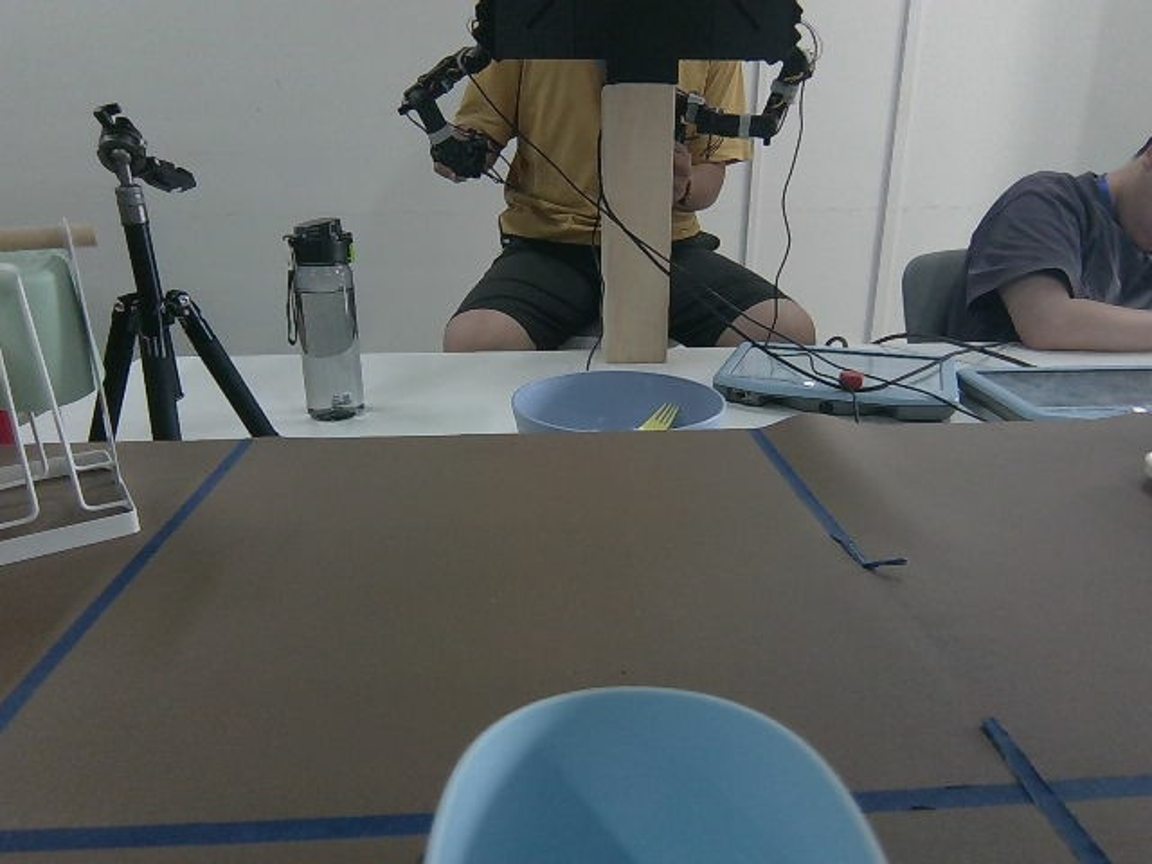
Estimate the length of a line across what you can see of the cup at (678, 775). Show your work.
True size ≈ 8.1 cm
Edges: (452, 775), (836, 775)
Apparent size = 836 - 452 = 384 px
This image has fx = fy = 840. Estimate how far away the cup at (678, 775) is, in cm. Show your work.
Distance from the camera = focal length · true size / apparent size = 840 · 8.1 / 384 = 17.7 cm
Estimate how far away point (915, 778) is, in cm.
31.2
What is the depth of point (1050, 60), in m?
2.430
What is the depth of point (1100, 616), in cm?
41.5
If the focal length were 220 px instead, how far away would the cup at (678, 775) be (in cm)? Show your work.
Distance from the camera = focal length · true size / apparent size = 220 · 8.1 / 384 = 4.6 cm
